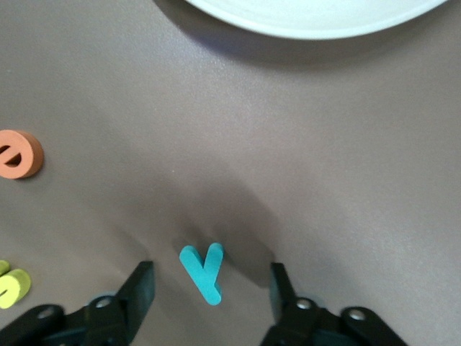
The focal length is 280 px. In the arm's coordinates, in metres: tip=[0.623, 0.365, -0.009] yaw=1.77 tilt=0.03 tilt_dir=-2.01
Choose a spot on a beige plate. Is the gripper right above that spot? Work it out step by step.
Beige plate: at (310, 19)
Going straight down, the gripper lands at: (213, 275)
Error right in the image: about 0.047 m
Error up in the image: about 0.130 m
Image right, in the arm's axes = (cos(yaw), sin(yaw)) = (cos(1.77), sin(1.77)) = (-0.198, 0.980)
Image up, in the arm's axes = (-sin(yaw), cos(yaw)) = (-0.980, -0.198)
Move = error right * image right + error up * image up = 0.047 * (-0.198, 0.980) + 0.130 * (-0.980, -0.198) = (-0.137, 0.020) m
Goal = tip + move = (0.623, 0.365) + (-0.137, 0.020) = (0.486, 0.385) m
Distance to move = sqrt((-0.137)^2 + 0.020^2) = 0.138 m
Lined up (within 0.02 m)? 0.138 >= 0.02, so no
